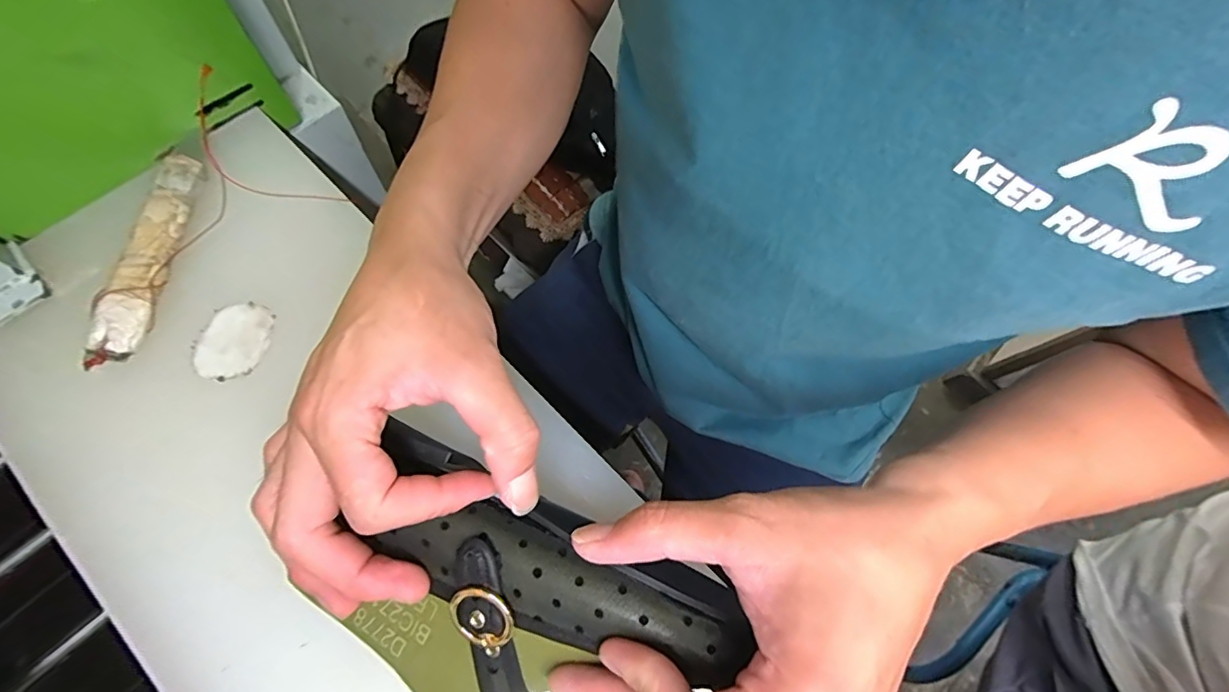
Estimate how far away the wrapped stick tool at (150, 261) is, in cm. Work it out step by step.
Opposite edges: (178, 153), (102, 364)
True size across the view ≈ 14.1 cm
Size in pixels = sqrt((178 - 102)^2 + (364 - 153)^2) = 224 px
Focal length ≈ 530 px
Depth = focal length * true size / size in pixels = 530 * 14.1 / 224 = 33.4 cm
